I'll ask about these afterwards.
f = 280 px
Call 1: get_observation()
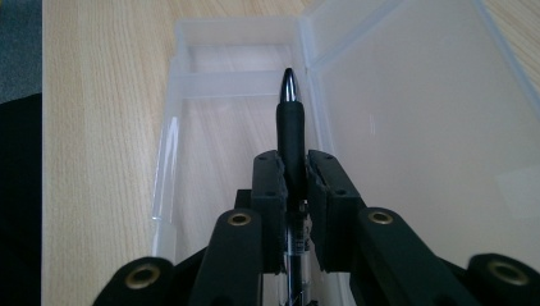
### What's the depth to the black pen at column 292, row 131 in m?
0.095

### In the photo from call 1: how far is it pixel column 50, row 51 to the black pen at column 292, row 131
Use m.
0.175

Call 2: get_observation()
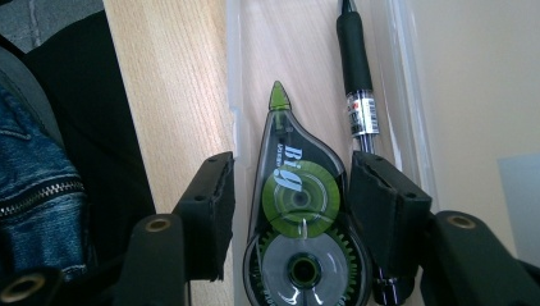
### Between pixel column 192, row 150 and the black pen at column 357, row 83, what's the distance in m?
0.083

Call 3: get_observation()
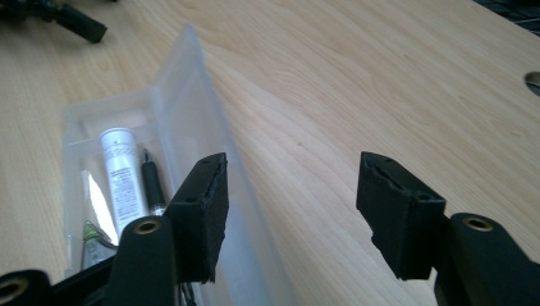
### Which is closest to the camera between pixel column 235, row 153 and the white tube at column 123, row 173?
white tube at column 123, row 173

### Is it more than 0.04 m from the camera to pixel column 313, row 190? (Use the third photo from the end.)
yes

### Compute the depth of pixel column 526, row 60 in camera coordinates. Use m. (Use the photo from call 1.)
0.178

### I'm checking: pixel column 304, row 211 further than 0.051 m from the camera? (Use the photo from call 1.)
yes

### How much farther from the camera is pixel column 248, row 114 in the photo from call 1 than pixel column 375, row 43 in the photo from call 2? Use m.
0.021

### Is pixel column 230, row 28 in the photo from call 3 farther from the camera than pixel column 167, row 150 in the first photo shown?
yes

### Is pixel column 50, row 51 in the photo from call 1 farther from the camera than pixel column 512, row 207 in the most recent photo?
no

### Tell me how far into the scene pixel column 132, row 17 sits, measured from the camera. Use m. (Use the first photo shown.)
0.188

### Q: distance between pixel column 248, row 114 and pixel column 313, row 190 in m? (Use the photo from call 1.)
0.080

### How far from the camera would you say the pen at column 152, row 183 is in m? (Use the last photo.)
0.207

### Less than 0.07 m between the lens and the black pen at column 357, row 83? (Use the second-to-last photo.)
no

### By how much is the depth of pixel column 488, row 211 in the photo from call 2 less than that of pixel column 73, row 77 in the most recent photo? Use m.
0.160

